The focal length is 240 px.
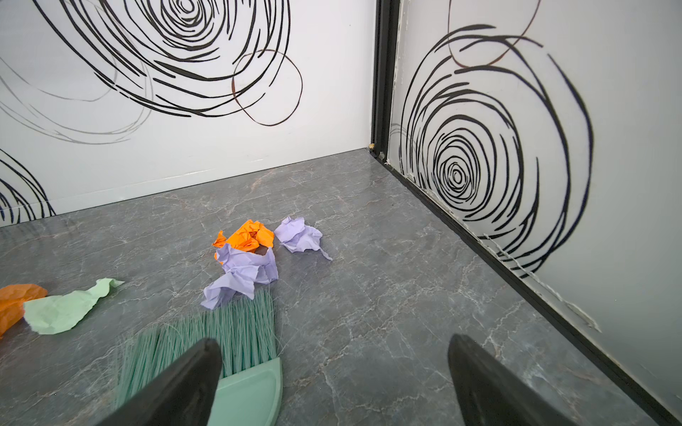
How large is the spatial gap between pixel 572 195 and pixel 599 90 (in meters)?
0.083

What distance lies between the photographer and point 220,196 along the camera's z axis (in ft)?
1.285

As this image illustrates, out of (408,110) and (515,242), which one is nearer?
(515,242)

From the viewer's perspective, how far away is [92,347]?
214 millimetres

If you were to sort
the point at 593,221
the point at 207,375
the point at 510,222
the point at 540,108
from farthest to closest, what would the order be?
1. the point at 510,222
2. the point at 540,108
3. the point at 593,221
4. the point at 207,375

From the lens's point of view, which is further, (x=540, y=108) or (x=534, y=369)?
(x=540, y=108)

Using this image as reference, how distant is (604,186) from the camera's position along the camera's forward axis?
0.652 ft

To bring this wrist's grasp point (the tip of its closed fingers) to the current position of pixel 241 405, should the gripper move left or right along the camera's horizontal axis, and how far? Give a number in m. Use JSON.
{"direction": "left", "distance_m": 0.065}

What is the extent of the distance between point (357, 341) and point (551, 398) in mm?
136

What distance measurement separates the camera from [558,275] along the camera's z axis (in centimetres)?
24.8

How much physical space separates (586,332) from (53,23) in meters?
0.713

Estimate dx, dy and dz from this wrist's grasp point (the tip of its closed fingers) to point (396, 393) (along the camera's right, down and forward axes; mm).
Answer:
(47, 72, 78)

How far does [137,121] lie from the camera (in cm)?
39.2

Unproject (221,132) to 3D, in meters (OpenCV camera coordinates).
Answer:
(-0.204, -0.137, 0.437)

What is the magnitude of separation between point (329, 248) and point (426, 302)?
0.388 feet

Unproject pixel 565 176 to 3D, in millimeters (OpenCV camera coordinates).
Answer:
(218, -31, 224)

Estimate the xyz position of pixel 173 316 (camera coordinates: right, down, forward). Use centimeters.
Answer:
(-15.6, 9.5, 23.3)

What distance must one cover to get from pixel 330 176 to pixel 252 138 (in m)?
0.171

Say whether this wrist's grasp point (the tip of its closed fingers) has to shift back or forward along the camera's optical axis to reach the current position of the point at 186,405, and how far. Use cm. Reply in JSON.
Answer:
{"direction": "back", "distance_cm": 1.9}

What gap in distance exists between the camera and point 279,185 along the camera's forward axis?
40.5cm

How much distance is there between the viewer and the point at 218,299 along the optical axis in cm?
21.0

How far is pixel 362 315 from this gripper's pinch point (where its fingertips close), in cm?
13.4

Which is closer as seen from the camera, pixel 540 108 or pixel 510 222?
pixel 540 108

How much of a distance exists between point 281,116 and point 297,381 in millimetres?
404

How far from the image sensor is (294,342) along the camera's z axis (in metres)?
0.206

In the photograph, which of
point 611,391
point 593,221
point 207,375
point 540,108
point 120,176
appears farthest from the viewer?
point 120,176

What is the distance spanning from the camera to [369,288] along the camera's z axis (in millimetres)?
240
